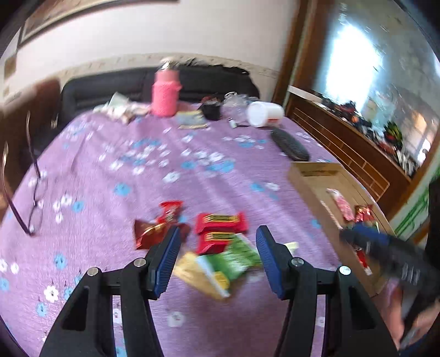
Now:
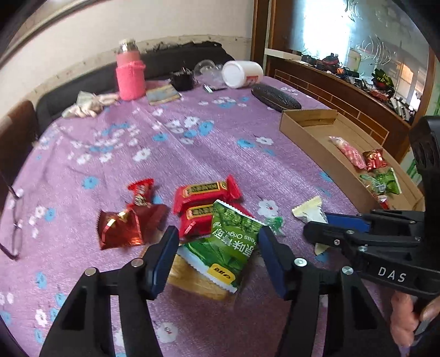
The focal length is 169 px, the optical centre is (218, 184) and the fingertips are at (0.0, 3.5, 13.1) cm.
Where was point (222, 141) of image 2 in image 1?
[238, 181]
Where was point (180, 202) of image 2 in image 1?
[201, 225]
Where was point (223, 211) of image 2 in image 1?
[236, 239]
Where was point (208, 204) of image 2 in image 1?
[222, 231]
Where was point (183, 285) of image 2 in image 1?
[195, 284]
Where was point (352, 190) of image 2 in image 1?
[334, 238]
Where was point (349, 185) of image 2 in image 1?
[332, 233]
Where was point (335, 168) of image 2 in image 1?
[324, 218]
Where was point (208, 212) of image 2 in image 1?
[221, 238]
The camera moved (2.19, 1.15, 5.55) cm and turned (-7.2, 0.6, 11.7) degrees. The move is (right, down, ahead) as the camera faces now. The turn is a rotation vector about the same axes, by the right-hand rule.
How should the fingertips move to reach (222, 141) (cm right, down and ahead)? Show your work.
Match in image 1: (238, 181)
Lens distortion: small
Without the rotation = (238, 181) rotated by (7.2, -0.6, -11.7) degrees = (233, 156)
Shift in y = 156 - 141 = 15 px
Pixels from centre = 156 - 184 = -28 px
Depth = (focal length * move down - pixels from centre * move ahead) / shift = (169 * 1.15 - (-28) * 5.55) / 15 = (194.35 - (-155.4)) / 15 = 349.75 / 15 = 23.3 cm
Right of the camera ~ 0.5 cm
Down from the camera ~ -6.1 cm
From the fingertips = (right, down, depth) - fingertips = (0.5, -6.1, 23.3) - (0.0, 3.5, 13.1) = (0.5, -9.6, 10.2) cm
Between the fingers? no
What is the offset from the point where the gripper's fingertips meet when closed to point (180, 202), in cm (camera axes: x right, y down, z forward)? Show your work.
Match in image 1: (201, 225)
Lens distortion: small
Without the rotation = (201, 225) rotated by (7.2, -0.6, -11.7) degrees = (206, 206)
Shift in x = 206 - 180 = 26 px
Pixels from centre = 206 - 218 = -12 px
Depth = (focal length * move right - pixels from centre * move ahead) / shift = (169 * 2.19 - (-12) * 5.55) / 26 = (370.11 - (-66.6)) / 26 = 436.71 / 26 = 16.8 cm
Right of the camera = (x - centre x) * depth / focal length = (180 - 218) * 16.8 / 169 = -3.8 cm
Down from the camera = (y - centre y) * depth / focal length = (202 - 184) * 16.8 / 169 = 1.8 cm
From the fingertips = (right, down, depth) - fingertips = (-3.8, 1.8, 16.8) - (0.0, 3.5, 13.1) = (-3.8, -1.7, 3.7) cm
Between the fingers? no
